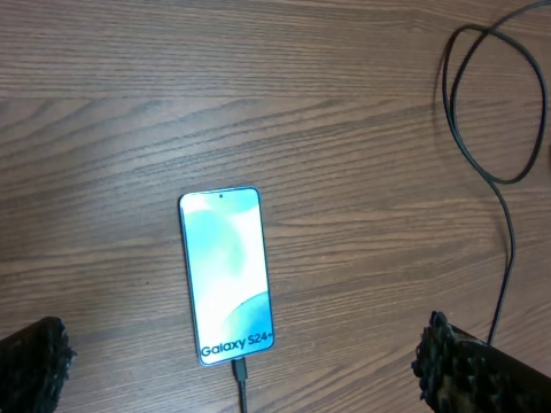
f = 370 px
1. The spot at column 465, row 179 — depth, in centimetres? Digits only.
48
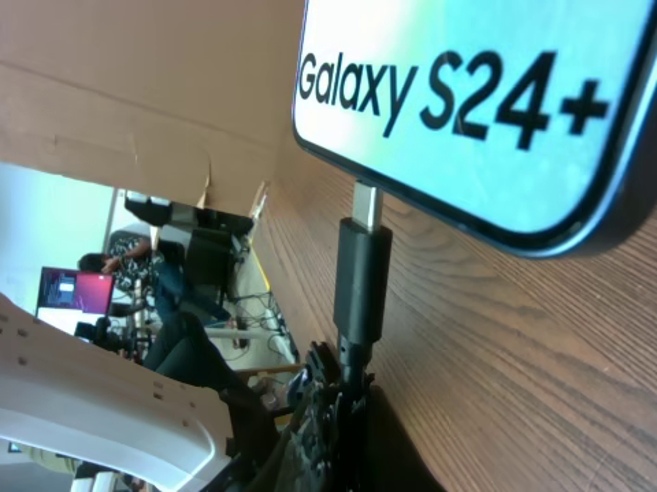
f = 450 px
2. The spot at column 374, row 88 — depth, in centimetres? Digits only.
6
